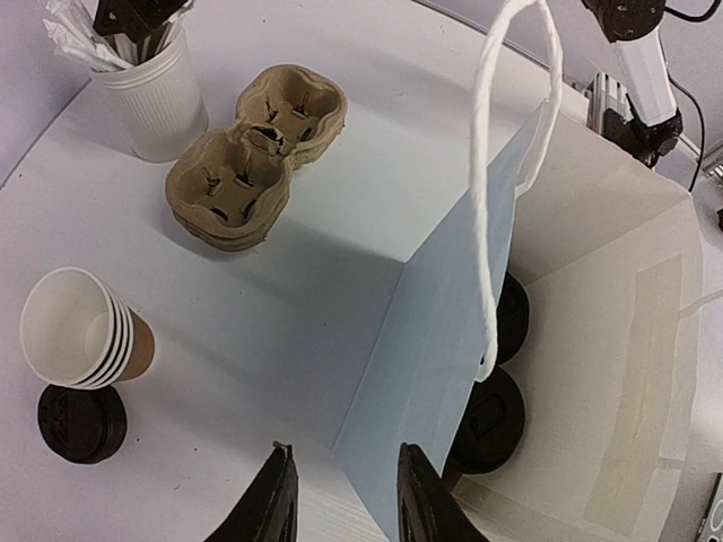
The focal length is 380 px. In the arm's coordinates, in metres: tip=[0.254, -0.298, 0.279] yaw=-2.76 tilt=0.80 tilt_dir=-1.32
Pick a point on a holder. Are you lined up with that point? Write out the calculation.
Holder: pixel (158, 96)
Going straight down, the gripper lands at: (311, 417)
Error right in the image ≈ -0.168 m
Error up in the image ≈ 0.280 m
Image right, in the arm's axes = (cos(yaw), sin(yaw)) = (cos(-2.76), sin(-2.76)) = (-0.928, -0.372)
Image up, in the arm's axes = (-sin(yaw), cos(yaw)) = (0.372, -0.928)
Move = error right * image right + error up * image up = -0.168 * (-0.928, -0.372) + 0.280 * (0.372, -0.928) = (0.260, -0.197) m
New position = tip + move = (0.254, -0.298) + (0.260, -0.197) = (0.514, -0.495) m
Length of the move = sqrt(0.260^2 + (-0.197)^2) = 0.326 m
Lined up (within 0.02 m)? 0.326 >= 0.02, so no
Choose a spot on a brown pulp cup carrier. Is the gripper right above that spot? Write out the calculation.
Brown pulp cup carrier: pixel (254, 153)
Going straight down, the gripper lands at: (311, 417)
Error right in the image ≈ -0.067 m
Error up in the image ≈ 0.240 m
Image right, in the arm's axes = (cos(yaw), sin(yaw)) = (cos(-2.76), sin(-2.76)) = (-0.928, -0.372)
Image up, in the arm's axes = (-sin(yaw), cos(yaw)) = (0.372, -0.928)
Move = error right * image right + error up * image up = -0.067 * (-0.928, -0.372) + 0.240 * (0.372, -0.928) = (0.151, -0.198) m
New position = tip + move = (0.254, -0.298) + (0.151, -0.198) = (0.405, -0.496) m
Length of the move = sqrt(0.151^2 + (-0.198)^2) = 0.249 m
Lined up (within 0.02 m)? 0.249 >= 0.02, so no
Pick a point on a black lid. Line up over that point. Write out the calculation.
Black lid: pixel (79, 424)
Going straight down, the gripper lands at: (311, 417)
Error right in the image ≈ -0.223 m
Error up in the image ≈ -0.028 m
Image right, in the arm's axes = (cos(yaw), sin(yaw)) = (cos(-2.76), sin(-2.76)) = (-0.928, -0.372)
Image up, in the arm's axes = (-sin(yaw), cos(yaw)) = (0.372, -0.928)
Move = error right * image right + error up * image up = -0.223 * (-0.928, -0.372) + (-0.028) * (0.372, -0.928) = (0.197, 0.109) m
New position = tip + move = (0.254, -0.298) + (0.197, 0.109) = (0.451, -0.189) m
Length of the move = sqrt(0.197^2 + 0.109^2) = 0.225 m
Already lined up (within 0.02 m)? 0.225 >= 0.02, so no
